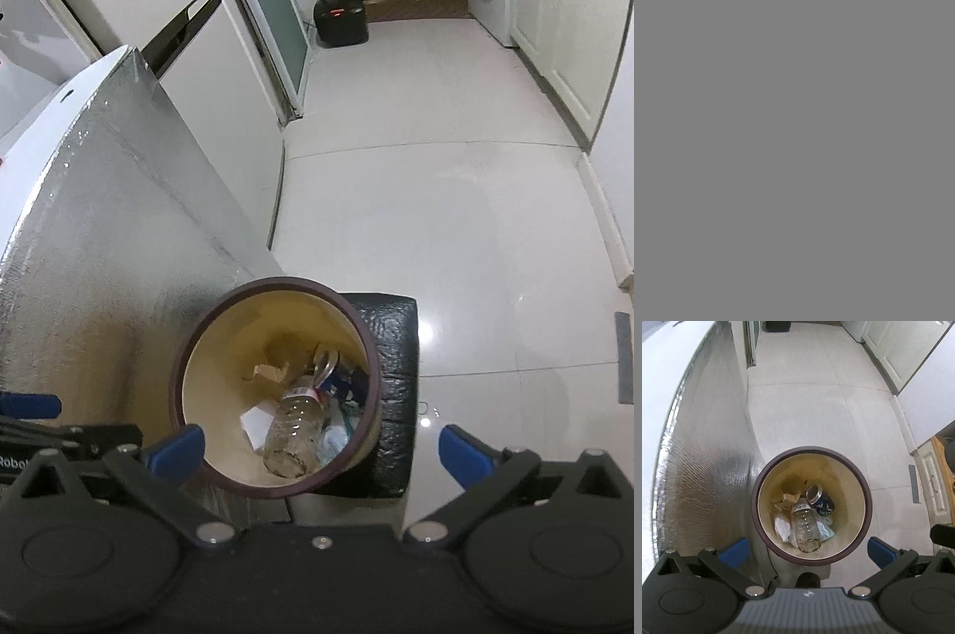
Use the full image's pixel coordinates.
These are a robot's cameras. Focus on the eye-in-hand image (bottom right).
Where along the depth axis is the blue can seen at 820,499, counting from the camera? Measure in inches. 19.4 inches
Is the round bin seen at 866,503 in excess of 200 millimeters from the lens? yes
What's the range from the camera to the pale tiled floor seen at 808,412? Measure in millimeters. 1035 millimeters
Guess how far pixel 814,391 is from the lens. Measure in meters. 1.100 meters
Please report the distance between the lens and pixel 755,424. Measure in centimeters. 97.5 centimeters
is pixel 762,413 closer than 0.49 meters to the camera no
